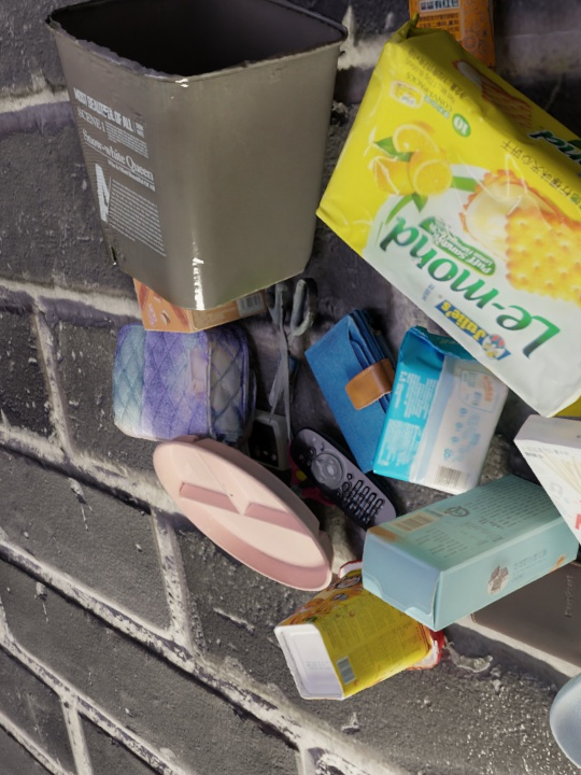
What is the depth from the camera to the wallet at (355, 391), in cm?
89.9
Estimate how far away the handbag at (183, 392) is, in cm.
107.6
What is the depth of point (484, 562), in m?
0.72
